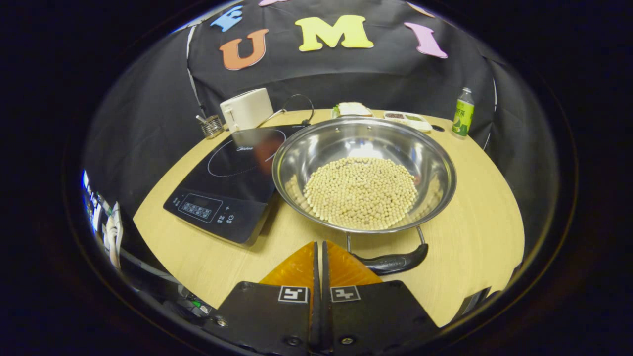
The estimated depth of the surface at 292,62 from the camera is 56 cm.
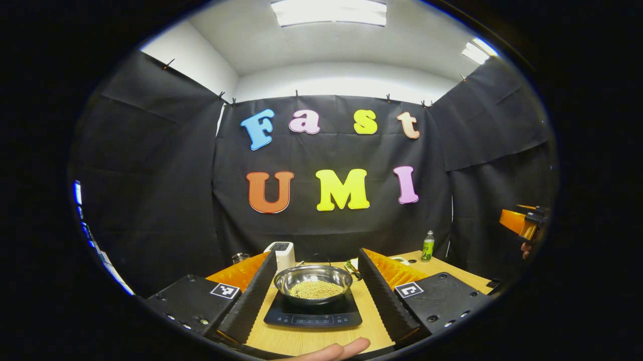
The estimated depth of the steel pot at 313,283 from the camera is 49 cm.
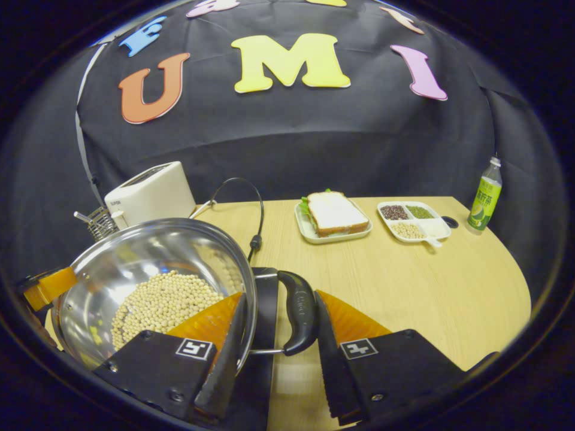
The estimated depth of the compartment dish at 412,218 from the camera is 37 cm.
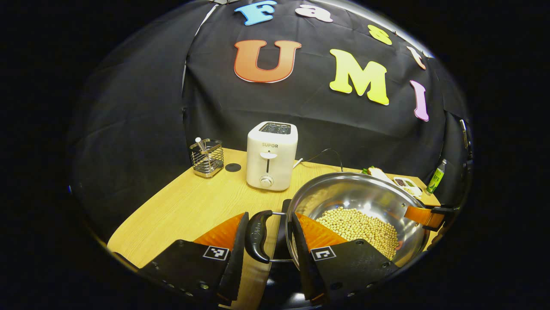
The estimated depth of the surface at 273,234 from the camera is 22 cm.
